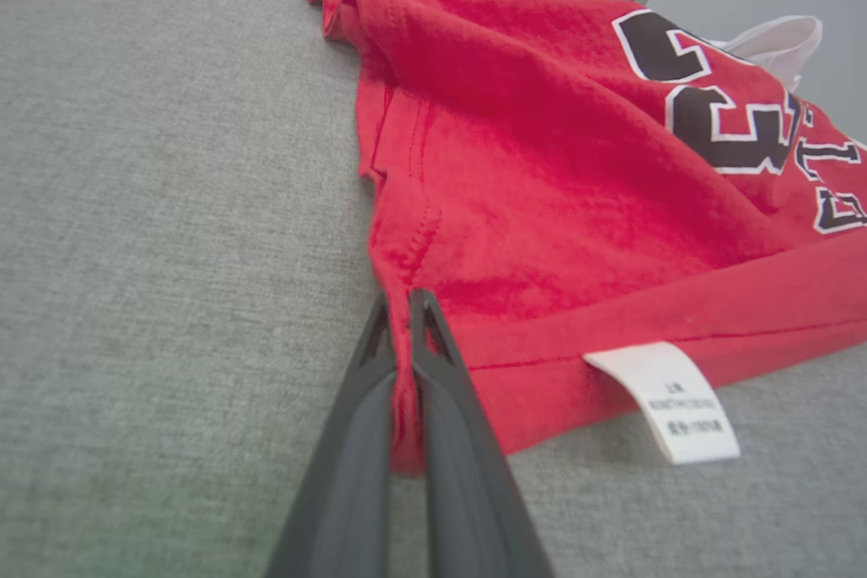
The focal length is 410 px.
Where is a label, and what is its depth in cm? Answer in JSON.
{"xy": [658, 373], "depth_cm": 10.1}
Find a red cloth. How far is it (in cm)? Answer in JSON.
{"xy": [595, 232], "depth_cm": 15.3}
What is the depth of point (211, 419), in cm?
8.8
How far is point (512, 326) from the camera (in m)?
0.118
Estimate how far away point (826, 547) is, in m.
0.103
